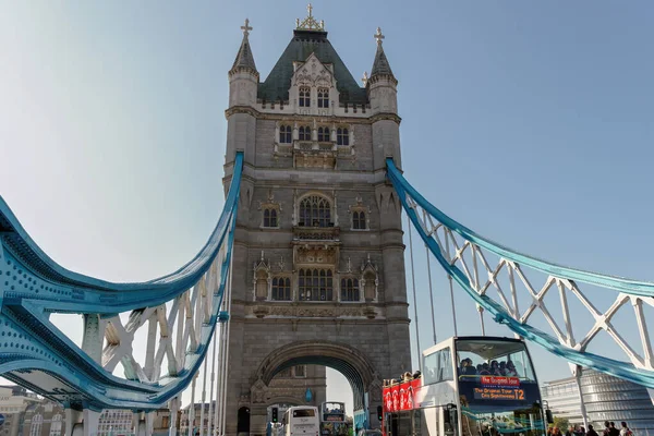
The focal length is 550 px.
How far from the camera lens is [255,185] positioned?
3066 centimetres

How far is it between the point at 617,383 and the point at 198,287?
205ft

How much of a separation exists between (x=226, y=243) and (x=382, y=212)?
9.40 metres

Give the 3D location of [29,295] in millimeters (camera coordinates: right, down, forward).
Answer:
(-3999, 1049, 7355)

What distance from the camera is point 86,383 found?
8984 mm

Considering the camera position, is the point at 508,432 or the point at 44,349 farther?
the point at 508,432

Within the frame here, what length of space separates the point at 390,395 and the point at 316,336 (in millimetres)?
8611

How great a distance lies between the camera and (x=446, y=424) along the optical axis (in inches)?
503

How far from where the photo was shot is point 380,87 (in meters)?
33.6

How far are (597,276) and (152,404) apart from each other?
11.5 meters

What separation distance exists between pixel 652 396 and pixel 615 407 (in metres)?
60.1

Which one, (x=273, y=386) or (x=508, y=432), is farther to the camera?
(x=273, y=386)

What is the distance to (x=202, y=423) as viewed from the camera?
18.1 m

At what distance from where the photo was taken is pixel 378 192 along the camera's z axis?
3092cm

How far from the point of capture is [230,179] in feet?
99.8

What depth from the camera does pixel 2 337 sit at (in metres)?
6.82

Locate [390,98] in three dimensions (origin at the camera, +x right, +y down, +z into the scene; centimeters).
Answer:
(388, -727, 3328)

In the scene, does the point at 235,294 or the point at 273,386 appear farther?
the point at 273,386

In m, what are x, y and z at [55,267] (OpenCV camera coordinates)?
(-3.92, 0.71, 7.87)

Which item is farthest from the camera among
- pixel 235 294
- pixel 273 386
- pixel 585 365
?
pixel 273 386

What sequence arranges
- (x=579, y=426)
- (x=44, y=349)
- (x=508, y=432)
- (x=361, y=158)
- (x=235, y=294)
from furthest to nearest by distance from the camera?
1. (x=361, y=158)
2. (x=235, y=294)
3. (x=579, y=426)
4. (x=508, y=432)
5. (x=44, y=349)

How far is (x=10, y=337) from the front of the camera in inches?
276

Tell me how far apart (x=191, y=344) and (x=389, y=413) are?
23.8 ft
